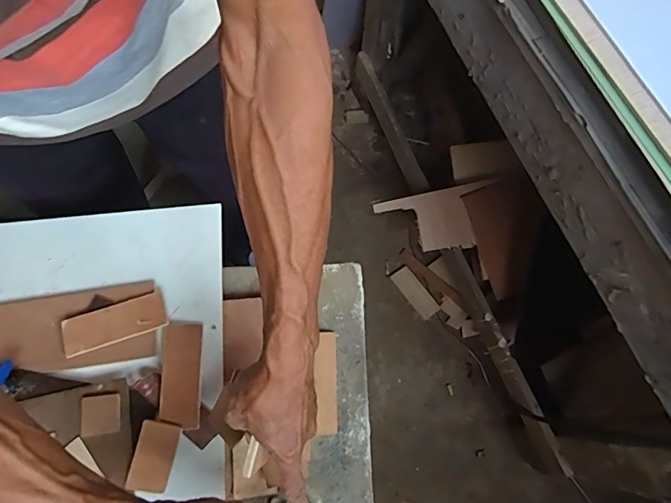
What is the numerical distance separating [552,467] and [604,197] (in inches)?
26.01

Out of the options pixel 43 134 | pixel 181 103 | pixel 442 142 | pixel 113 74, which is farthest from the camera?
pixel 442 142

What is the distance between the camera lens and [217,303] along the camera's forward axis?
0.526m

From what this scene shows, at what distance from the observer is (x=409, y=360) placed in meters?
1.081

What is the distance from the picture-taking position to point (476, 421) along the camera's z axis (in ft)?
3.461

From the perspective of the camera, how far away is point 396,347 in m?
1.087

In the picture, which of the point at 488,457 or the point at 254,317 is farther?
the point at 488,457

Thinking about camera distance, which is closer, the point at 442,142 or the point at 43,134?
the point at 43,134

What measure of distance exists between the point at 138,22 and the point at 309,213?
0.828 feet

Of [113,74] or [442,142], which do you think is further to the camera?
[442,142]

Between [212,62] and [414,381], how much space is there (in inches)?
32.91

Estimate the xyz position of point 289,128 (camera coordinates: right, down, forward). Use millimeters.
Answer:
(-28, -75, 276)

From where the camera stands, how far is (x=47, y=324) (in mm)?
506

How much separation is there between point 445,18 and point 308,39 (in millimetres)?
502

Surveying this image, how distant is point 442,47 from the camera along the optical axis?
41.18 inches

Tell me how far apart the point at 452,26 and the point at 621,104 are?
307 mm

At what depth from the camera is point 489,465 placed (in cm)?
101.8

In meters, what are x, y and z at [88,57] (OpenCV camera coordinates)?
(-0.205, -0.162, 0.375)

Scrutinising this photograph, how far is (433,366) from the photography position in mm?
1087

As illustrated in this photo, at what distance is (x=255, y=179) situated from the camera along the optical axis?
29.0 cm

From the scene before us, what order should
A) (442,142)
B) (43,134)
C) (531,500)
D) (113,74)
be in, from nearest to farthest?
(113,74) < (43,134) < (531,500) < (442,142)

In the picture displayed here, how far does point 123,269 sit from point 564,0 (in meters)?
0.571

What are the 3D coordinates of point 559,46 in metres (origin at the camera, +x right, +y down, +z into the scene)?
(0.238, -0.218, 0.480)
